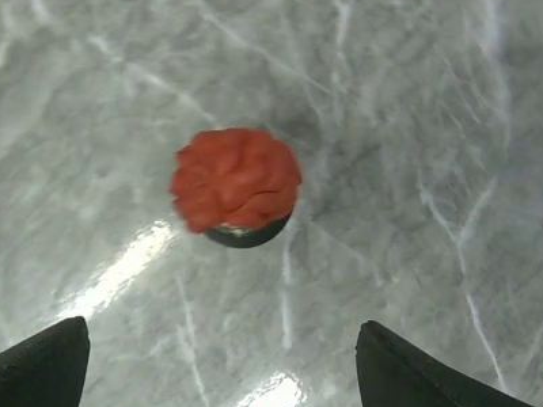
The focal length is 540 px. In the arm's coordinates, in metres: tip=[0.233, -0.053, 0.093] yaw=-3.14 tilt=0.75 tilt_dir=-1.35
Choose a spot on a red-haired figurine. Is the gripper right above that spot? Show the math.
Red-haired figurine: at (236, 178)
Where the gripper would land: (265, 281)
Error right in the picture: about -0.002 m
Error up in the picture: about 0.044 m
Picture right, in the arm's axes = (cos(yaw), sin(yaw)) = (cos(-3.14), sin(-3.14)) = (-1.000, -0.002)
Picture up, in the arm's axes = (-sin(yaw), cos(yaw)) = (0.002, -1.000)
Move = error right * picture right + error up * picture up = -0.002 * (-1.000, -0.002) + 0.044 * (0.002, -1.000) = (0.002, -0.044) m
New position = tip + move = (0.233, -0.053) + (0.002, -0.044) = (0.235, -0.097) m
Distance to move = sqrt(0.002^2 + (-0.044)^2) = 0.044 m
Lined up (within 0.02 m)? 0.044 >= 0.02, so no
